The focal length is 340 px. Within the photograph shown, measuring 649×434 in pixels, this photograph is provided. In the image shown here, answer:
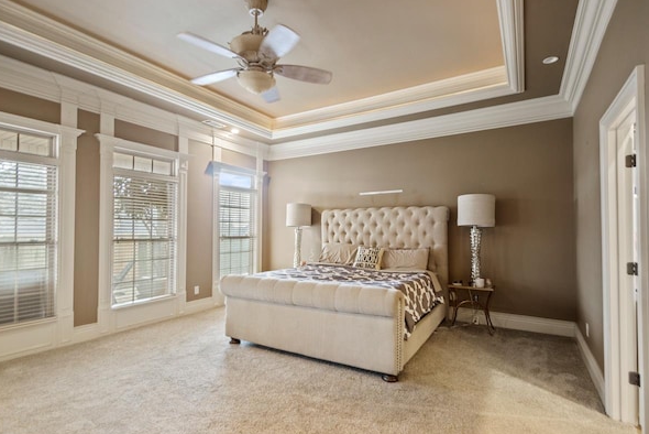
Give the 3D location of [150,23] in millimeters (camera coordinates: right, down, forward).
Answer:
(-1605, -1773, 3140)

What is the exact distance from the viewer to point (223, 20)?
10.1ft

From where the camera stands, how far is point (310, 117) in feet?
18.2

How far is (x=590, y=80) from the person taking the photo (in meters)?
3.06

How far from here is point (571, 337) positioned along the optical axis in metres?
3.96

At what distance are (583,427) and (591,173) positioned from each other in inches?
79.9

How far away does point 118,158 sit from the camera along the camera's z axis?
166 inches

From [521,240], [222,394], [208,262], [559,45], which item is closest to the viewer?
[222,394]

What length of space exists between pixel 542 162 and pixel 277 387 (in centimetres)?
400

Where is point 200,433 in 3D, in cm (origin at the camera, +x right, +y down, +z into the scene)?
(-77, 135, 208)

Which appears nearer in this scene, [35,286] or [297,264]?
[35,286]

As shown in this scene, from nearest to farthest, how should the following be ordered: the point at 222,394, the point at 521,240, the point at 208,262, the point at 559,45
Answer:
the point at 222,394
the point at 559,45
the point at 521,240
the point at 208,262

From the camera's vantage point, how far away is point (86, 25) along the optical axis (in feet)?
10.4

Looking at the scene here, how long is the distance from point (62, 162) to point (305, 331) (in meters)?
3.15

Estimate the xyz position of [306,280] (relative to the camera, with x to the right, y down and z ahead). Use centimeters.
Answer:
(-19, 65, 346)

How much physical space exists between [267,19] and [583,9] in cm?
249

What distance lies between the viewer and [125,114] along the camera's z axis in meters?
4.25

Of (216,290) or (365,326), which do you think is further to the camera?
(216,290)

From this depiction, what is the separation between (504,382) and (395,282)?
48.3 inches

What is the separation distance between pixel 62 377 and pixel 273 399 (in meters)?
1.89

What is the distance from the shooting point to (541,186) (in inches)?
167

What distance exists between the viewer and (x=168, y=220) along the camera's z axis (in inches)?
187

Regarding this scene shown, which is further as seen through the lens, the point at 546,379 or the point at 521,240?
the point at 521,240
